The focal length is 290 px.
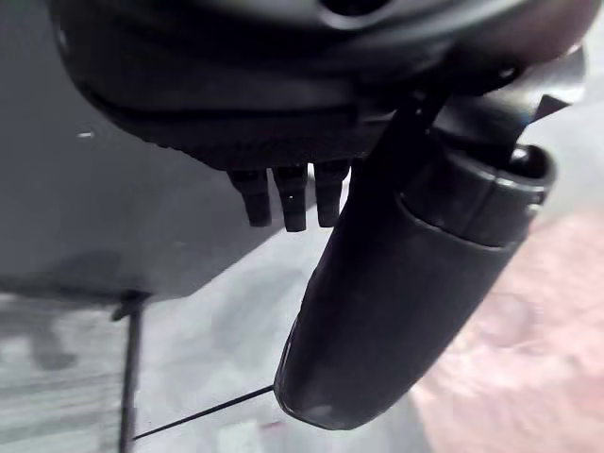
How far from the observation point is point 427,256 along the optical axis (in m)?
0.058

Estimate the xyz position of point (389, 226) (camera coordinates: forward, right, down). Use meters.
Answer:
(0.057, 0.015, -0.003)

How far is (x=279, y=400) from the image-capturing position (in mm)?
106

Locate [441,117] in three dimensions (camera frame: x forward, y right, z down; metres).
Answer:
(0.048, 0.021, -0.021)

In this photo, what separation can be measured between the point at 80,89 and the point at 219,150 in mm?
28

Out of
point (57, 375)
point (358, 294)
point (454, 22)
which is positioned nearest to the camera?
point (454, 22)

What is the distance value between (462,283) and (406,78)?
0.042 meters

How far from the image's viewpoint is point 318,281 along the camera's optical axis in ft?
0.253

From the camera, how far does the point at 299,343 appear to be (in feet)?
0.283

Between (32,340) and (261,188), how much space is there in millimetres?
735

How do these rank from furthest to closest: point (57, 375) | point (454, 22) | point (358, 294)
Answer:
point (57, 375) → point (358, 294) → point (454, 22)

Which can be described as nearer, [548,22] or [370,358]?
[548,22]

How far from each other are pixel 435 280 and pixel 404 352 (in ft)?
0.080

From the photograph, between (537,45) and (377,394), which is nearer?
(537,45)

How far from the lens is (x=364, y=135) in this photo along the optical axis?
0.066 metres

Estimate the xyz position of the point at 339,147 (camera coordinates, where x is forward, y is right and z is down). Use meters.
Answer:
(0.072, 0.006, -0.023)

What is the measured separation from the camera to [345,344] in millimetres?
76

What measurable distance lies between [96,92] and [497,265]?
0.086 meters

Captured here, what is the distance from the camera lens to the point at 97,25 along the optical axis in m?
0.043

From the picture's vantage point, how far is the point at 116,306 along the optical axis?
69.8 cm

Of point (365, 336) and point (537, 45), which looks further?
point (365, 336)

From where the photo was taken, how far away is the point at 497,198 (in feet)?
0.161
